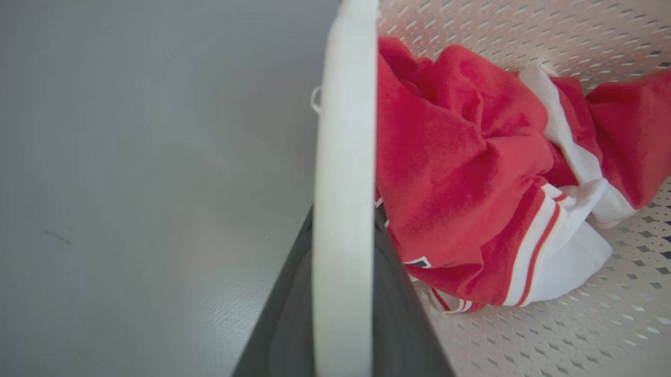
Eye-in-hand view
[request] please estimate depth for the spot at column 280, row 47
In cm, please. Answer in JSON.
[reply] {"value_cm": 19}
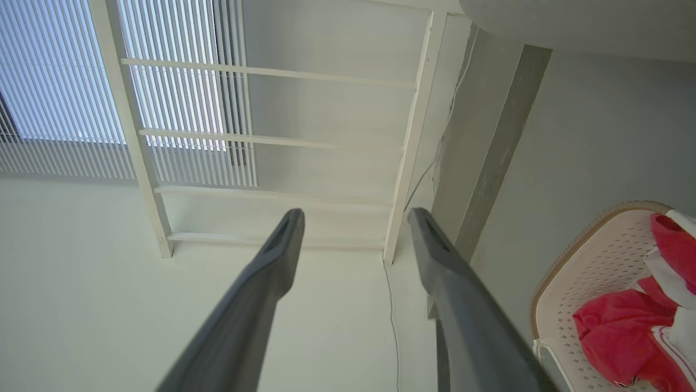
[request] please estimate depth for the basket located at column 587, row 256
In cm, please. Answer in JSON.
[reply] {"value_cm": 37}
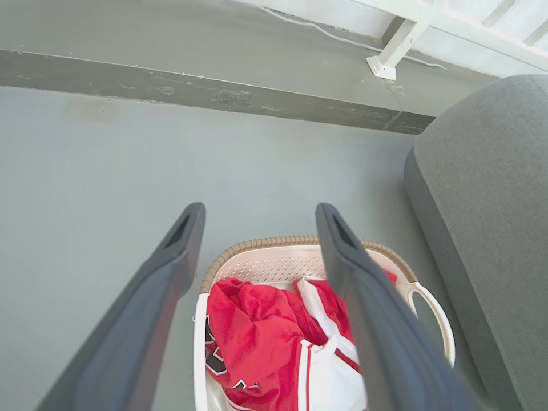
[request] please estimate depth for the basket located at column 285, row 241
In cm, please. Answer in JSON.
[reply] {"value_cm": 34}
